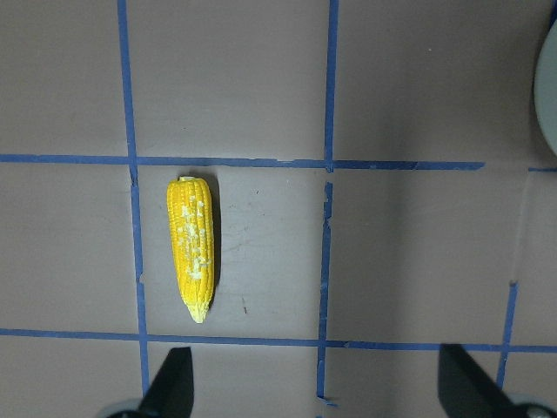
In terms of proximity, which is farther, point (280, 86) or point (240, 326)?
point (240, 326)

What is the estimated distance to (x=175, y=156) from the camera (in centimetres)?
48.7

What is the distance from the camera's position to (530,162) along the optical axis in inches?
18.68

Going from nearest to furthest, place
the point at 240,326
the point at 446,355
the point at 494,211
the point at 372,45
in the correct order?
the point at 446,355, the point at 372,45, the point at 494,211, the point at 240,326

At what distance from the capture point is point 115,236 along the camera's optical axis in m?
0.51

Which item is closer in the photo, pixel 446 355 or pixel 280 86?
pixel 446 355

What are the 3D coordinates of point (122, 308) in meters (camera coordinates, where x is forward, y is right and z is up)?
(0.533, -0.209, -0.129)

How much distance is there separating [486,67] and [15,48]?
540 mm

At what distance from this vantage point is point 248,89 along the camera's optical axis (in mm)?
467

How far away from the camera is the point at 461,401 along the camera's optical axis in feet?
0.41

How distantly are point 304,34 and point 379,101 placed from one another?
11.3cm

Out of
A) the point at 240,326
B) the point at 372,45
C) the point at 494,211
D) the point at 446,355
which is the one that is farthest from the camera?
the point at 240,326

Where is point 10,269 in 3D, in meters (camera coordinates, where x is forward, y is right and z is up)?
(0.525, -0.354, -0.077)

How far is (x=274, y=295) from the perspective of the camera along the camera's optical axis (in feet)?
1.71

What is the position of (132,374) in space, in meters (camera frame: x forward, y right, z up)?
(0.553, -0.203, -0.224)

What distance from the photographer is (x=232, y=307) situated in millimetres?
527

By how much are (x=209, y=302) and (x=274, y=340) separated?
105 mm

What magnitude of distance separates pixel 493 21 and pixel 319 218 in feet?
0.96

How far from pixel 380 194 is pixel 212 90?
234 mm

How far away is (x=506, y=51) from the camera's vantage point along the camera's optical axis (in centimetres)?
44.9

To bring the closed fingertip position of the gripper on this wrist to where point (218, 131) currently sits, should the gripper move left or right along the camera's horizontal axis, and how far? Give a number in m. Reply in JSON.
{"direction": "left", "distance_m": 0.087}

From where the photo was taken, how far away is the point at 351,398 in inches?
21.66

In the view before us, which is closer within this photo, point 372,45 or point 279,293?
point 372,45

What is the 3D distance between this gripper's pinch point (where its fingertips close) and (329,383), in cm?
42.8

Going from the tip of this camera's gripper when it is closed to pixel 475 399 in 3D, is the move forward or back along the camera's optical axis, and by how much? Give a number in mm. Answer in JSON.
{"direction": "back", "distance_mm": 44}

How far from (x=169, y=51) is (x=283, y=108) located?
0.474ft

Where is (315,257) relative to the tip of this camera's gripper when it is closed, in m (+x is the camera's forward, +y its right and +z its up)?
(0.348, 0.031, -0.001)
